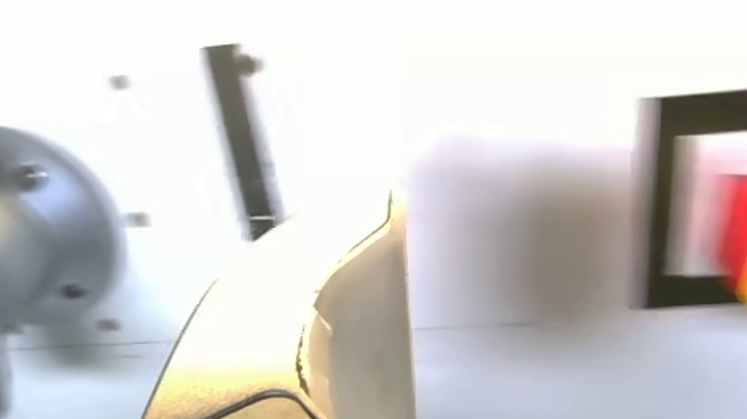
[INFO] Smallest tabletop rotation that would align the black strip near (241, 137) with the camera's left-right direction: 81°
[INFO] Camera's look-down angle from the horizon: 67°
